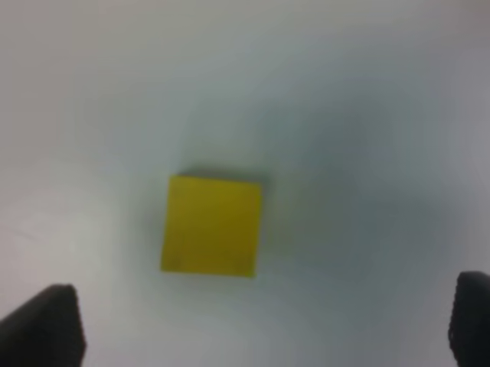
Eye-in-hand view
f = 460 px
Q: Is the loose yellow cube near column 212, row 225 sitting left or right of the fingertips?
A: Left.
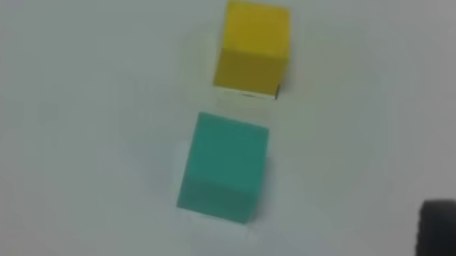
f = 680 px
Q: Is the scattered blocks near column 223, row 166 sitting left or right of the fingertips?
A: Right.
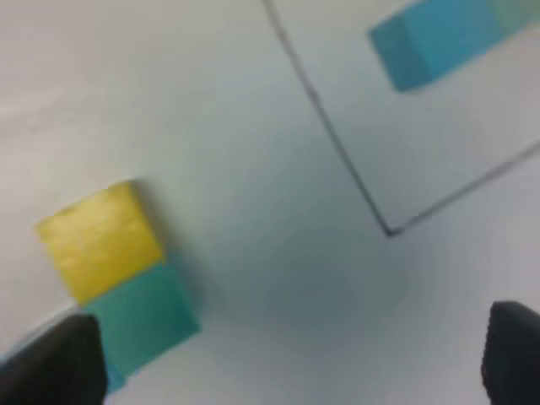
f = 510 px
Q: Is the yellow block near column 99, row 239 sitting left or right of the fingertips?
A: Left.
